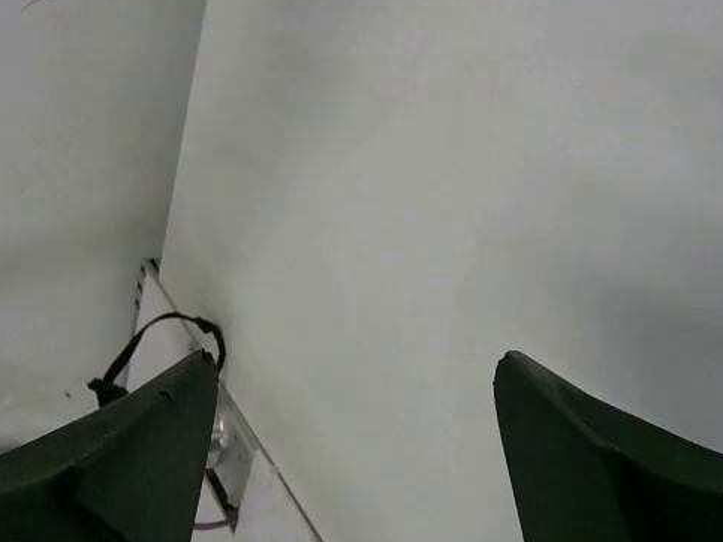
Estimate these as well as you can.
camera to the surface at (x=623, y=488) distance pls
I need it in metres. 0.077 m
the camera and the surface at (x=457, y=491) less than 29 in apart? Yes
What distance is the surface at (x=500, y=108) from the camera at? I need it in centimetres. 36.5 cm
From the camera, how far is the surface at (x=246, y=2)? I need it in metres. 0.648 m
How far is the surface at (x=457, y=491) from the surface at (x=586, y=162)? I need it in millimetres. 226 mm
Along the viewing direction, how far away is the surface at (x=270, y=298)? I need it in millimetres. 597 mm
